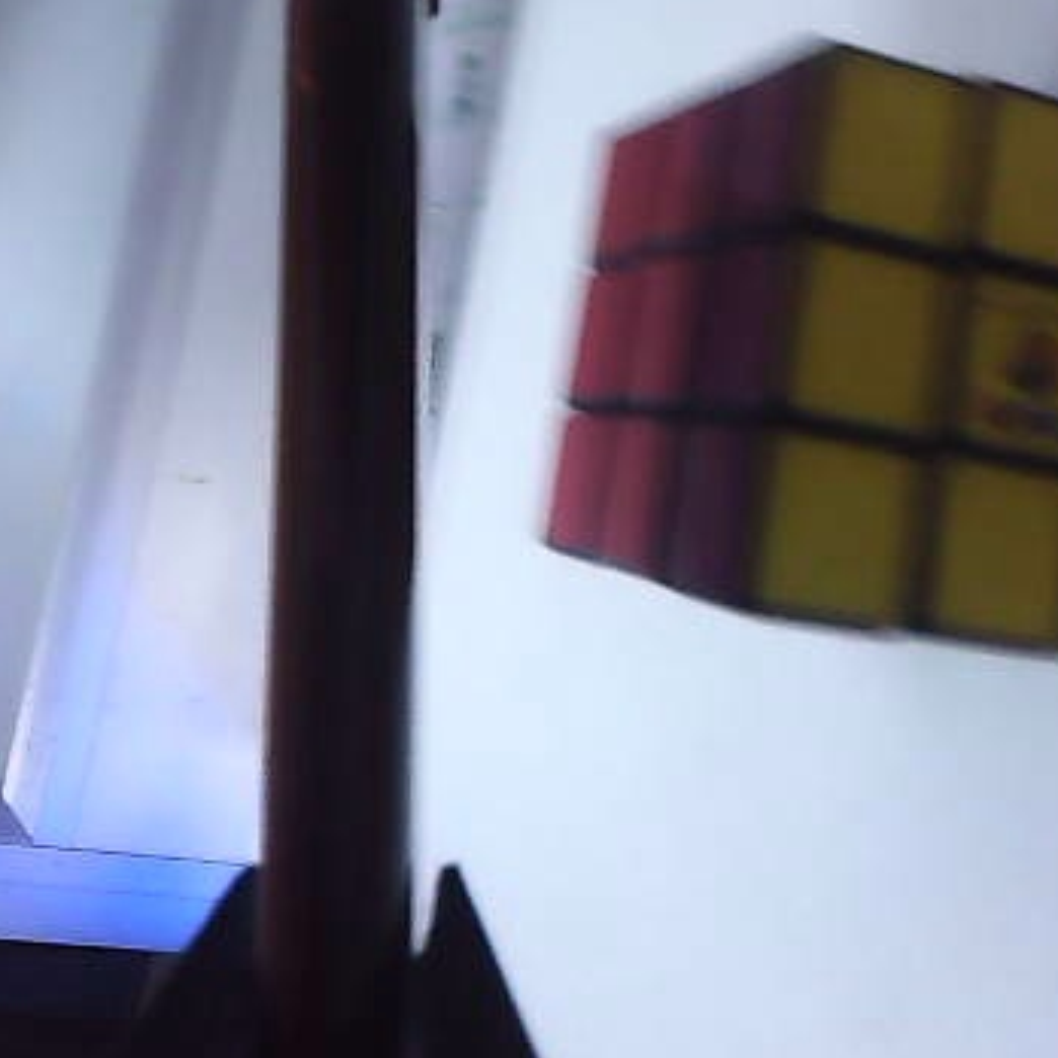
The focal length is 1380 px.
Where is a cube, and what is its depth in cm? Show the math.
Location: (1007, 567)
Edge pixels: (1000, 639), (1015, 469)
Apparent size = √((1015 − 1000)² + (639 − 469)²) = 171 px
Physical size ≈ 1.7 cm
Depth = focal length × physical size / apparent size = 1380 × 1.7 / 171 = 13.7 cm
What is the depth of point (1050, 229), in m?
0.14
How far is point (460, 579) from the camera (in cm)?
41.0
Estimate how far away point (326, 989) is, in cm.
8.3
